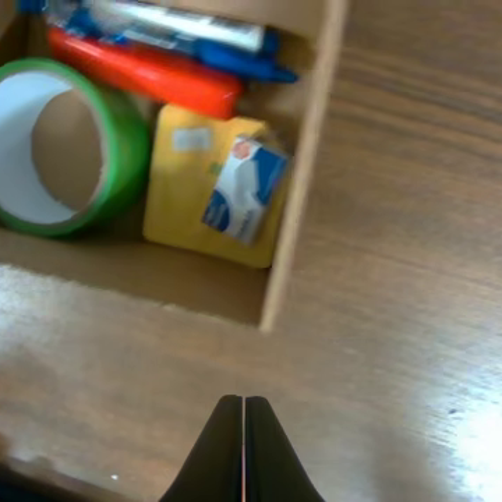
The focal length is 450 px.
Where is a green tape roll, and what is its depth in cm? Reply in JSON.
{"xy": [16, 92], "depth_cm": 24.8}
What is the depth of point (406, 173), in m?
0.254
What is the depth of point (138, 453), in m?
0.330
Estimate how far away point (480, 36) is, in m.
0.232
